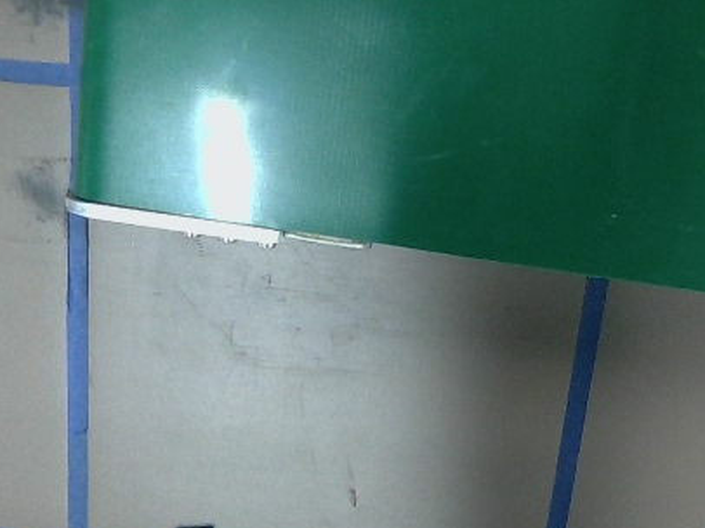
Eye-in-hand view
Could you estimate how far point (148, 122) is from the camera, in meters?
It's roughly 0.297 meters from the lens.
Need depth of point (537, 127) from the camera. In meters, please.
I'd estimate 0.288 meters.
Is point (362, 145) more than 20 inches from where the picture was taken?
no
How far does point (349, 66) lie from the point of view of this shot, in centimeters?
Point (349, 66) sits about 28.8 centimeters away.
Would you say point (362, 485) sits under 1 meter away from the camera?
yes
